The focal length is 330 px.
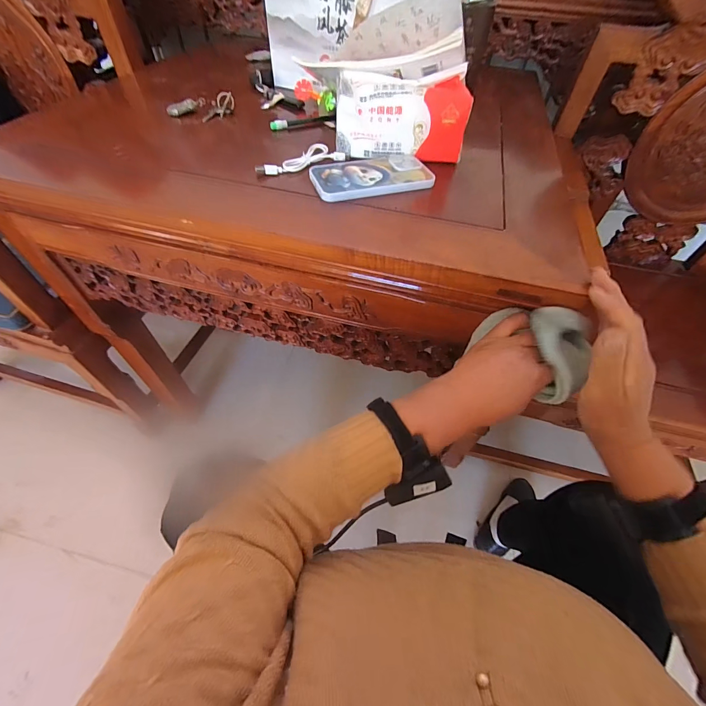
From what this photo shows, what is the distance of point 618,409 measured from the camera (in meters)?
0.30

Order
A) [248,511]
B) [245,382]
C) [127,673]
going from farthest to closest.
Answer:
1. [245,382]
2. [248,511]
3. [127,673]

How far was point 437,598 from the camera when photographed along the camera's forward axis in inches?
10.43

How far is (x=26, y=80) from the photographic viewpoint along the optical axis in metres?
0.82

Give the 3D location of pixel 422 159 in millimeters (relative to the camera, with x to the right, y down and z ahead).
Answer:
(98, -275, 469)

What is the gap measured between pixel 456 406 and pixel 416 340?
0.548 ft

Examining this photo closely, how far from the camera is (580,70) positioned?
638 millimetres

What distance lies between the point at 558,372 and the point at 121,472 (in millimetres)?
1649

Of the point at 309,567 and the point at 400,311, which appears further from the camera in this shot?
the point at 400,311

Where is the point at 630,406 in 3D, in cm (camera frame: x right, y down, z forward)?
(24.7, 4.8, 29.4)

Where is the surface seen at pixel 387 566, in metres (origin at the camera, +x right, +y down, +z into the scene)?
(0.032, 0.195, 0.302)

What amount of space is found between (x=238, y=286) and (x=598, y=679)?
0.51m

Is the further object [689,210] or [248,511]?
[689,210]

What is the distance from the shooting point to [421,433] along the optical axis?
0.32 m

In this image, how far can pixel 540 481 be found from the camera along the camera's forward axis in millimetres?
1004

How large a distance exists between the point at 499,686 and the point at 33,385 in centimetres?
171.5

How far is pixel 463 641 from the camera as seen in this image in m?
0.23

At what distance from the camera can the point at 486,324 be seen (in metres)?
0.39

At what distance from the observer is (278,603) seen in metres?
0.23

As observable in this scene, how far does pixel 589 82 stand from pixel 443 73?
412 mm

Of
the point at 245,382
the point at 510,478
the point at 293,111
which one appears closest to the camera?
the point at 293,111

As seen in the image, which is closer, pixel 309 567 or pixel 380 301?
pixel 309 567

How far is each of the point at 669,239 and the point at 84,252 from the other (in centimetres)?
127.0
